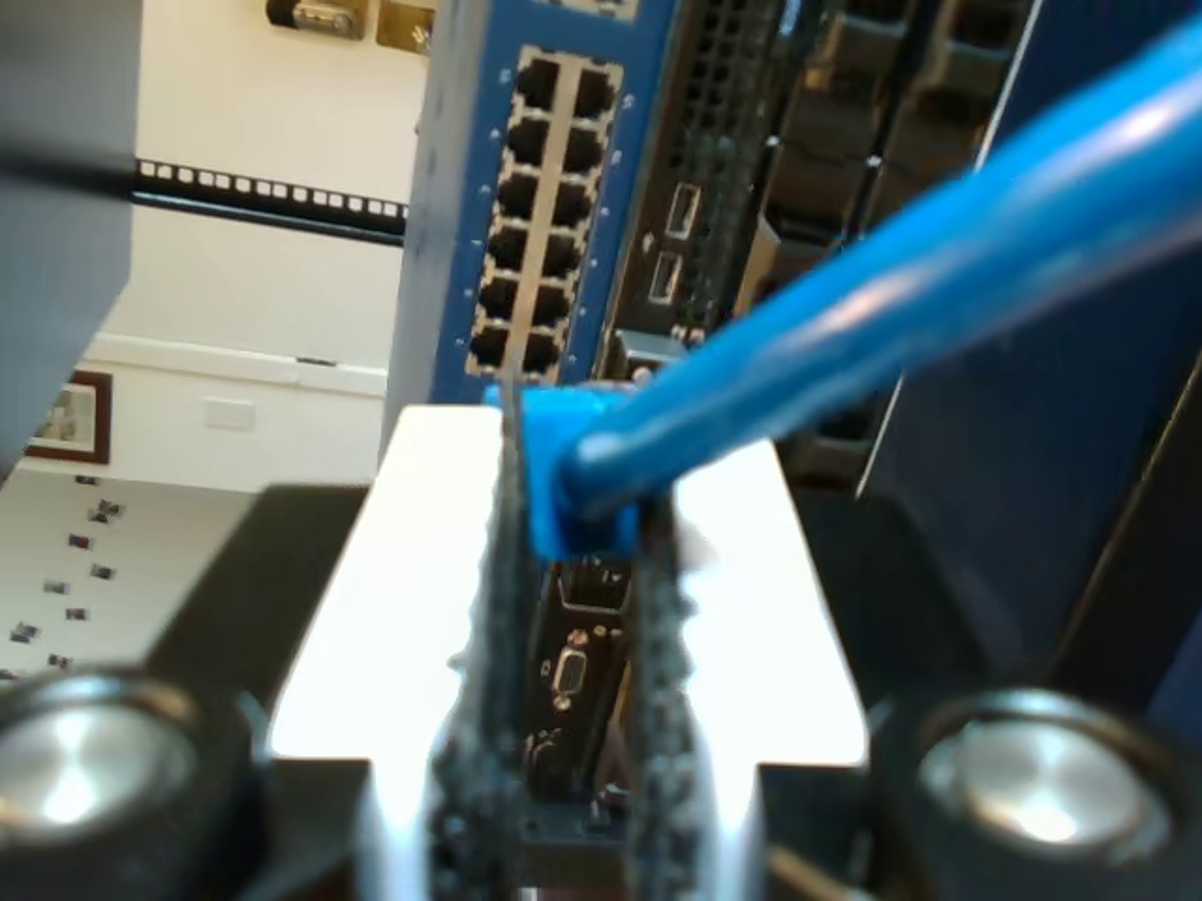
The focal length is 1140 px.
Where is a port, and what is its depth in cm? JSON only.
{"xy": [686, 198], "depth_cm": 29.2}
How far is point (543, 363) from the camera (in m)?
0.311
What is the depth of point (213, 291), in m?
2.948
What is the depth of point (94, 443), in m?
3.212
